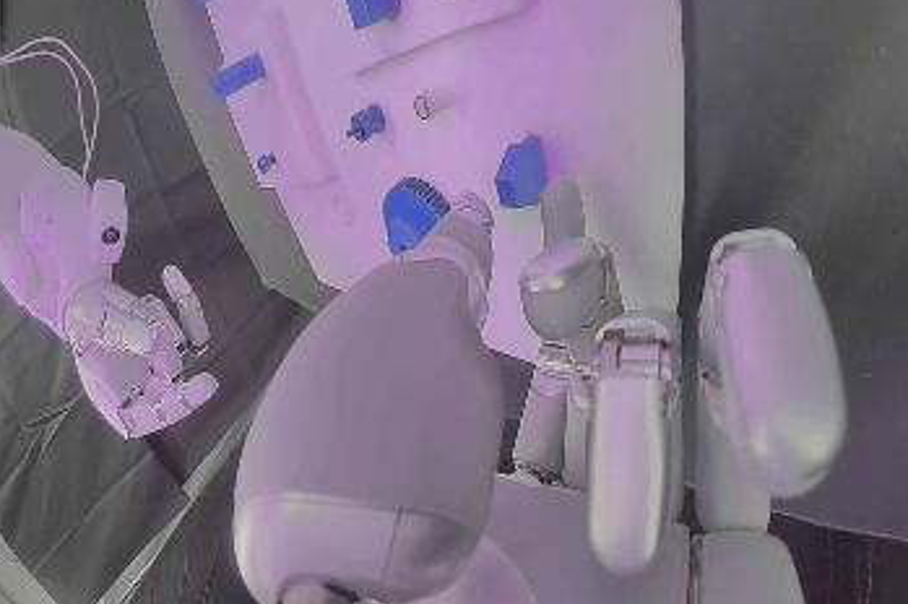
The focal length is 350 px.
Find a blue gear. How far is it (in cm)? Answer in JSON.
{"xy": [412, 209], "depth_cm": 19.1}
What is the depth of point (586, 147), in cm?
13.3
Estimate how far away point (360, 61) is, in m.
0.160
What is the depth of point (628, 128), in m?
0.119
